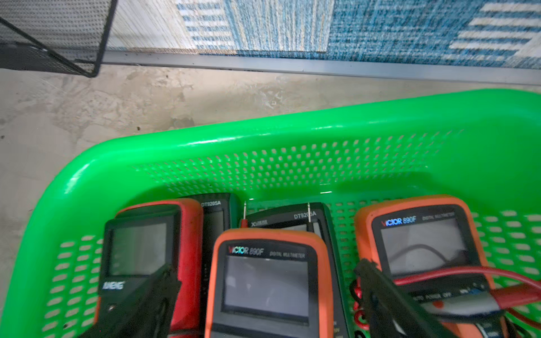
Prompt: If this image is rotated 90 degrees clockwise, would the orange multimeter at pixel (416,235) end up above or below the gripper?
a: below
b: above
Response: a

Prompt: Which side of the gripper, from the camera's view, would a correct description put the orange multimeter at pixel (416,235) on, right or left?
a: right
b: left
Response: a

